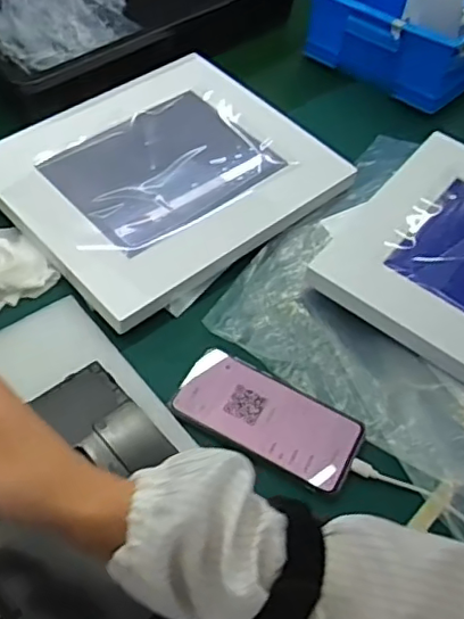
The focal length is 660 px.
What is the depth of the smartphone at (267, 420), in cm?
53.1
